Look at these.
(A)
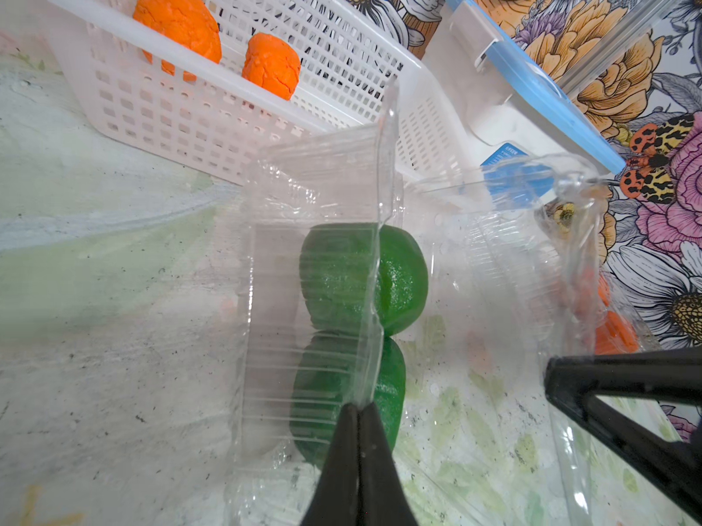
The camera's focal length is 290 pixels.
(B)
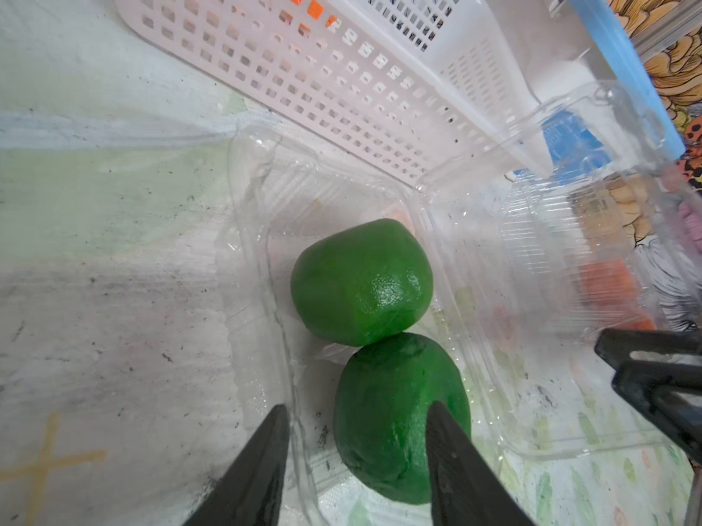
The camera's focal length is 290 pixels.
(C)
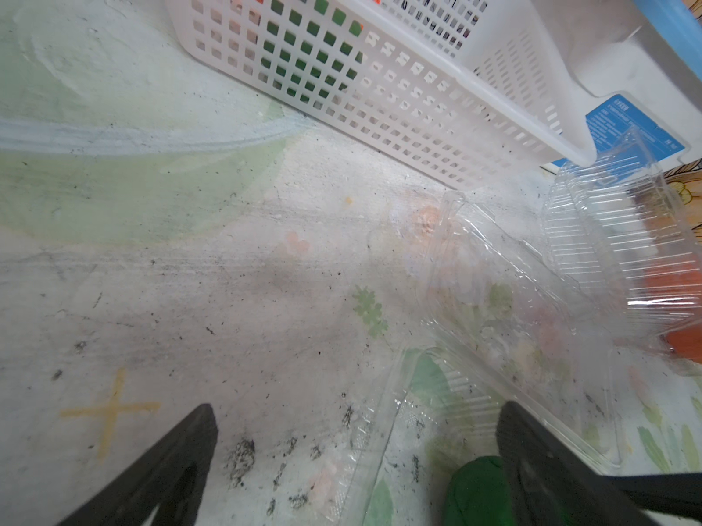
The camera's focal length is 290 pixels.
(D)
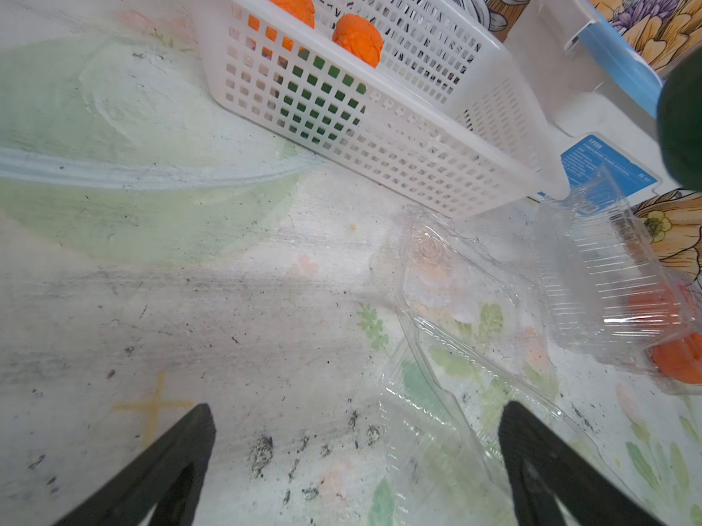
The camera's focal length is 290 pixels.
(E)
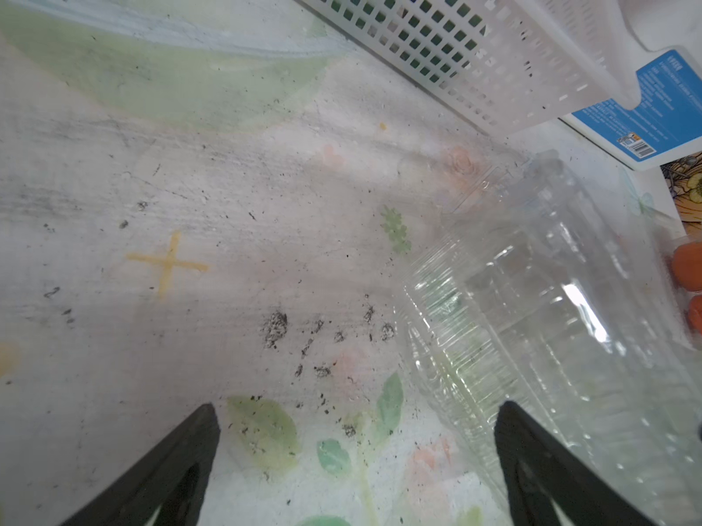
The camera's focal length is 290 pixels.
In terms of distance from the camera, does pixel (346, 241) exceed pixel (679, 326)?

no

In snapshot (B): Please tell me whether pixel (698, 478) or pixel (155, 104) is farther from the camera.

pixel (698, 478)

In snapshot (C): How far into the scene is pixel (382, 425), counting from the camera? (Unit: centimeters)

17.8

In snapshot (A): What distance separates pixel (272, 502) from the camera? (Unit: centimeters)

16.4

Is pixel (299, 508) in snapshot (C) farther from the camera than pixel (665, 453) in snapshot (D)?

no

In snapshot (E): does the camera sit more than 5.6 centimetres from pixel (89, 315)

yes

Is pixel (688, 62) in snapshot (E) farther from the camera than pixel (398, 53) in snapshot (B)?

yes

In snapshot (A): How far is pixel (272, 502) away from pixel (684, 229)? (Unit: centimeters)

77.8

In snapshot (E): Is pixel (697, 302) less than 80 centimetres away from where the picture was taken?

yes

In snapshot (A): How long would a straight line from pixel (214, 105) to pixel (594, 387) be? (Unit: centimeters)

24.0

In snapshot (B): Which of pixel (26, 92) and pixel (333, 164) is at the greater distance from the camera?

pixel (333, 164)

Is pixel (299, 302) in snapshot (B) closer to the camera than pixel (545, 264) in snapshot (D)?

yes

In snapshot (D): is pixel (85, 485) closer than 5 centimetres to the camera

no

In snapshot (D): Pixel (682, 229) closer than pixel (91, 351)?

no

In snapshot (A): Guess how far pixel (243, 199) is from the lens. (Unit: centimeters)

24.6

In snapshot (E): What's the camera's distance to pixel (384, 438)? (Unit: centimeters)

16.9

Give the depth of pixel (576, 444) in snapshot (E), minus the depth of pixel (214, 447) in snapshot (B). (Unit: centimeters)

10.2

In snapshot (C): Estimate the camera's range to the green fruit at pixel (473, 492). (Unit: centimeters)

16.7

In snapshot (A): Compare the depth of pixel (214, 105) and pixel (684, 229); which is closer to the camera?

pixel (214, 105)

